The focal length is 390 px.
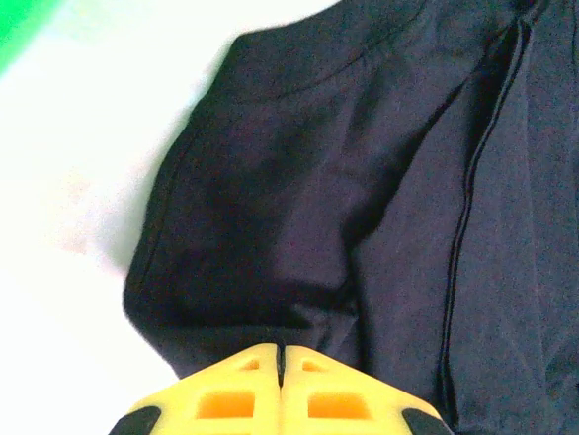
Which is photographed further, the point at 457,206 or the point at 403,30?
the point at 457,206

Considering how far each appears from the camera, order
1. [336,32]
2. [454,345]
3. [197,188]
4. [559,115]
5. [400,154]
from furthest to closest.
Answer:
[559,115], [454,345], [400,154], [336,32], [197,188]

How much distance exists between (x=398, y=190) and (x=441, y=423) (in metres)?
0.118

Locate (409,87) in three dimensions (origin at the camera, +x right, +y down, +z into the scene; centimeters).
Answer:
(5.2, -5.6, 17.1)

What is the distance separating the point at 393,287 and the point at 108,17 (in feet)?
0.462

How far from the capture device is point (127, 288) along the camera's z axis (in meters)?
0.112

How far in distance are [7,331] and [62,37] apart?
79 mm

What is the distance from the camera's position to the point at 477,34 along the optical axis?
0.659 feet

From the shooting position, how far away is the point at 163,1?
0.115m

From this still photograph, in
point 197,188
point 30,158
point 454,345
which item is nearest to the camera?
point 30,158

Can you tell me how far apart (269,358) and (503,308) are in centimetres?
17.8

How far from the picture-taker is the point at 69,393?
106 mm

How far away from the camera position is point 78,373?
0.107m

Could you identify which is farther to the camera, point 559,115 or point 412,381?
point 559,115

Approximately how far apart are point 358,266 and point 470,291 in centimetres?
8.1

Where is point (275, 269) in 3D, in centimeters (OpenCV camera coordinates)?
(-0.5, 1.8, 13.2)

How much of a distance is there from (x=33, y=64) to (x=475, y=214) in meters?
0.193

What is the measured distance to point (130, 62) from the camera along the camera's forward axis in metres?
0.110

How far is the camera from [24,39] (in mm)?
96

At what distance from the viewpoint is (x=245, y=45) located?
0.424ft

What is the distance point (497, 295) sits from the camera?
21.0cm

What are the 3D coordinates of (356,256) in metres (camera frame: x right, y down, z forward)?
(0.026, 0.015, 0.154)

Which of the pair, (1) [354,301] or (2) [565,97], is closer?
(1) [354,301]
